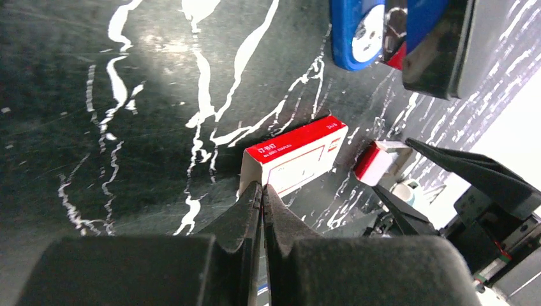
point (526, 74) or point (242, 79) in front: point (242, 79)
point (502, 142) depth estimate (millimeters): 625
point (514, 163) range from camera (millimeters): 613
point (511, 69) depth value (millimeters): 410
